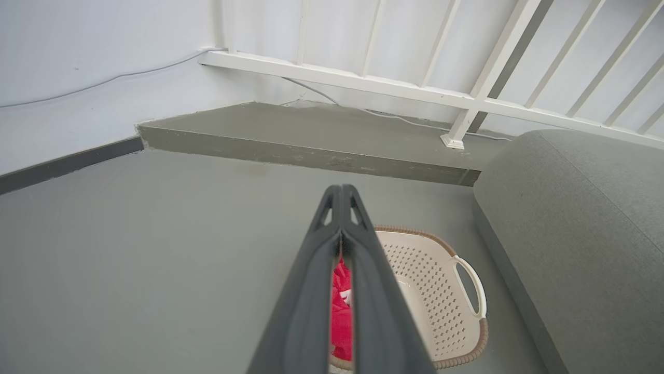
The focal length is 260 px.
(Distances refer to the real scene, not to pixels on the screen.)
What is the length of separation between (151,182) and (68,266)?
0.814ft

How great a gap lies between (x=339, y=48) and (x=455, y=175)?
61.6 cm

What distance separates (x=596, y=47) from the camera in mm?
798

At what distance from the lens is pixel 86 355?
1.193ft

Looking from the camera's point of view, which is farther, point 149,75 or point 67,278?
point 149,75

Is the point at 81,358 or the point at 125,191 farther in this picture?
the point at 125,191

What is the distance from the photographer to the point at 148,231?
0.54 m

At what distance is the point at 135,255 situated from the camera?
1.626 feet

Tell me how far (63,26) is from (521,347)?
1.12 m

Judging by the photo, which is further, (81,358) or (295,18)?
(295,18)

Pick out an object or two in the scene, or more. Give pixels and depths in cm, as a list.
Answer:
- basket [440,291]: 47.8 cm

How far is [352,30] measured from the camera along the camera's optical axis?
88.9cm

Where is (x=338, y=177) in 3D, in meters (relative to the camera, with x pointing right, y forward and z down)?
(0.022, 0.779, -0.003)

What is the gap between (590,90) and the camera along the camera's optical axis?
80.8cm

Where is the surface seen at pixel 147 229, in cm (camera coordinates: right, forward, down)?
(-40.5, 54.2, 11.4)

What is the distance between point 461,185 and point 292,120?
2.039 ft

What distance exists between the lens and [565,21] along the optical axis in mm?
812

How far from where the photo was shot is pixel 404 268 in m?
0.54
